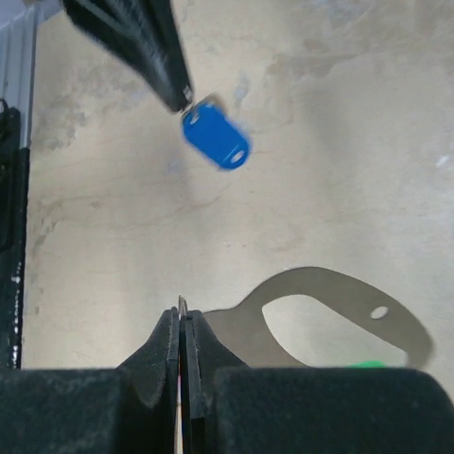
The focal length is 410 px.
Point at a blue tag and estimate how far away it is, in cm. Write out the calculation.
Position in the image: (216, 136)
Endpoints: (190, 108), (241, 166)
Size in pixels = √((241 − 190)² + (166 − 108)²) = 77 px
Real size ≈ 4.1 cm
Depth = focal length × real size / size in pixels = 410 × 4.1 / 77 = 21.8 cm
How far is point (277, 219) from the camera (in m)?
0.32
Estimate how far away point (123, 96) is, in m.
0.45
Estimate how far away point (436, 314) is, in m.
0.25
